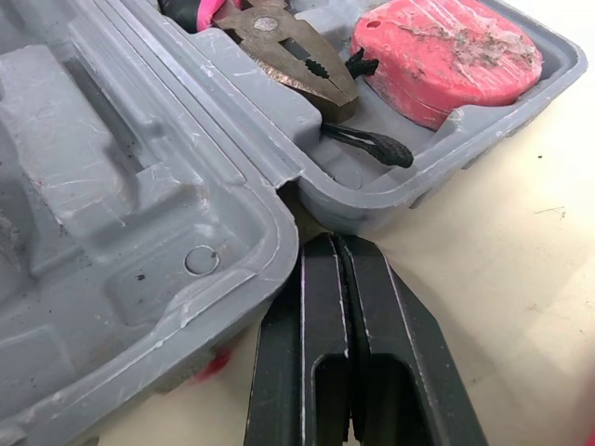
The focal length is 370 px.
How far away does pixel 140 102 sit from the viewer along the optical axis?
0.101m

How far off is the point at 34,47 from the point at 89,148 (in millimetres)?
53

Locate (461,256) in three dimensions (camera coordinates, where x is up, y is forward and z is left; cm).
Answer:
(-0.9, 10.3, -4.7)

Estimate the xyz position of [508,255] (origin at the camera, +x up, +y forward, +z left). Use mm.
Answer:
(-9, 104, -61)

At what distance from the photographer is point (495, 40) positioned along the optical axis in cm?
11.4

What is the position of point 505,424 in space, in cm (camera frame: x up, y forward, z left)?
(-4.5, 8.1, -4.7)

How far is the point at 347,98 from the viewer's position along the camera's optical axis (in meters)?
0.104

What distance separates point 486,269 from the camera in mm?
101

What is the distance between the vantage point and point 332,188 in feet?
0.260

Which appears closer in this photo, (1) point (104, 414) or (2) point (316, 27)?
(1) point (104, 414)

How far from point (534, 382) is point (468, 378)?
16mm

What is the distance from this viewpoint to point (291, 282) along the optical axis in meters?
0.074

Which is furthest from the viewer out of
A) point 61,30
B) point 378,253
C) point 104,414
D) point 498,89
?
point 61,30

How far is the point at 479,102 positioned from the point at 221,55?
0.076m

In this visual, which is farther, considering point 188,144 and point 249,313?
point 188,144

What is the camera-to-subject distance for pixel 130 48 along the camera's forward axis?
0.107 m

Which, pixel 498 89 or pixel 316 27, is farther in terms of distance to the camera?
pixel 316 27

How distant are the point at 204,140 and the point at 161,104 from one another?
0.020 metres

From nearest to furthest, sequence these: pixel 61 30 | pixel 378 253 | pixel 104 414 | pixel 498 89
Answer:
pixel 104 414 < pixel 378 253 < pixel 498 89 < pixel 61 30

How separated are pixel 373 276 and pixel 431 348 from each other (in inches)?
0.71

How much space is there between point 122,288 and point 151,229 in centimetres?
1.5

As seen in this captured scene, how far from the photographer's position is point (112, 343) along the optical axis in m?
0.074

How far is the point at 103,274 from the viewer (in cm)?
8.2
